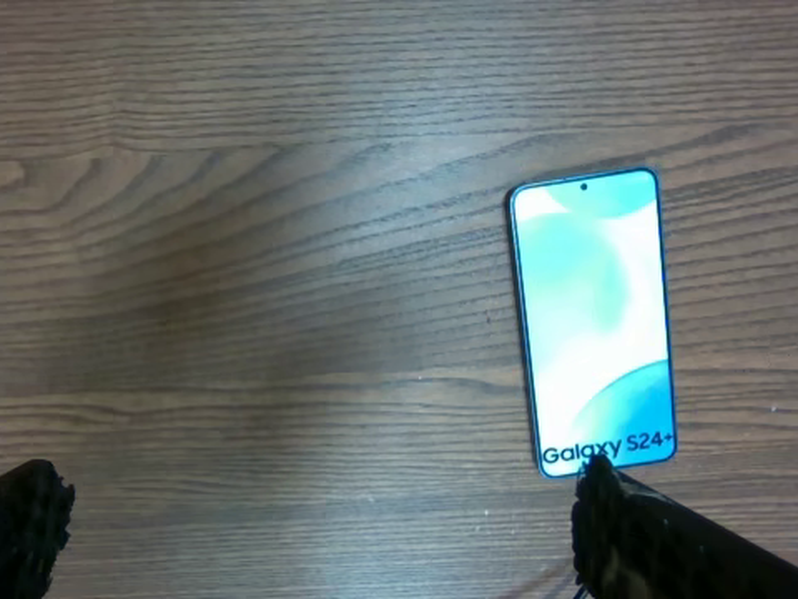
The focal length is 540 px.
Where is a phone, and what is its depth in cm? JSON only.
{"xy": [586, 218], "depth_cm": 27.2}
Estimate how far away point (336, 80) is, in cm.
26.9
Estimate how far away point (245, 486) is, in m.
0.298
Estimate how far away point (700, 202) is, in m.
0.281
